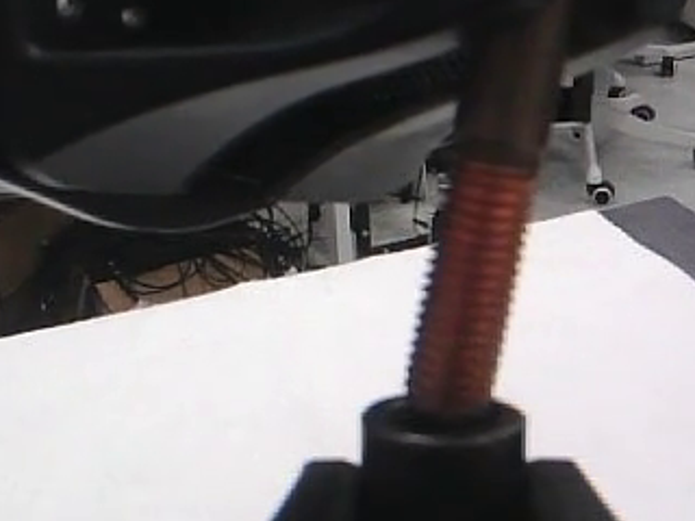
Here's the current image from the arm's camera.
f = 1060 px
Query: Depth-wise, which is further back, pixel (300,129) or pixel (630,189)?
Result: pixel (630,189)
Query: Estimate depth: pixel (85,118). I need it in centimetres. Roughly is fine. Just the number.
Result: 13
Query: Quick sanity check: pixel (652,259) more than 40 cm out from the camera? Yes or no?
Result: Yes.
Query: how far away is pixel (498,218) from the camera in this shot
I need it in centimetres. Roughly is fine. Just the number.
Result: 10
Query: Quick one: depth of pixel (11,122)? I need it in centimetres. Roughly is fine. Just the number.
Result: 13
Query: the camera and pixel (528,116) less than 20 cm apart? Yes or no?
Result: Yes.
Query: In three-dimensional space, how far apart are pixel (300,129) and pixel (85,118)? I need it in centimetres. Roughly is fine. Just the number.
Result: 3
